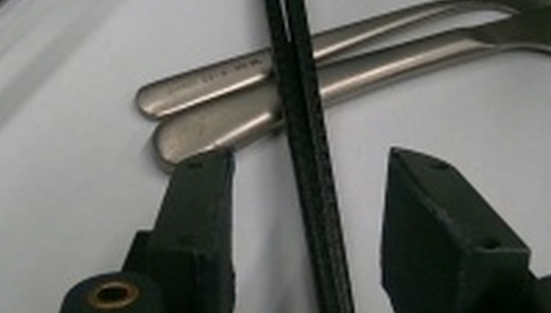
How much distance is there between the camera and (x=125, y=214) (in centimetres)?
14.8

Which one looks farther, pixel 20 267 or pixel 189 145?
pixel 189 145

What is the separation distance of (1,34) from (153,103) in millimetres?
55

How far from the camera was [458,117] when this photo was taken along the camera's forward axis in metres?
0.182

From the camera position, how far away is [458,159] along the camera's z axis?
17.2 cm

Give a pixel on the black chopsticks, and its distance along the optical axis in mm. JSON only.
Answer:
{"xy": [300, 123], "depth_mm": 166}

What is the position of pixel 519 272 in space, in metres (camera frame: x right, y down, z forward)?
(0.029, 0.014, 0.073)

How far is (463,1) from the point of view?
0.209 metres

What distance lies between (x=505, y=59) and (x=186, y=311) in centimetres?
16.1

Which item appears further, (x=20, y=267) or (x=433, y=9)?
(x=433, y=9)

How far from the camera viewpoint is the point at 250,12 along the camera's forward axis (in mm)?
199

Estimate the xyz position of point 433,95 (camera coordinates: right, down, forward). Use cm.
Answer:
(4.8, -1.9, 18.6)

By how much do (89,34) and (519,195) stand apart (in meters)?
0.135

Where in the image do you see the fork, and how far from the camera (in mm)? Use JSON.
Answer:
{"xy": [397, 20], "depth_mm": 198}

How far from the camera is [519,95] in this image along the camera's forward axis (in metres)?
0.191

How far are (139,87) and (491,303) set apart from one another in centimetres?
12.6

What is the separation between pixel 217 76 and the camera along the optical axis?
176mm

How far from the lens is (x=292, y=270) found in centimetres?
14.5
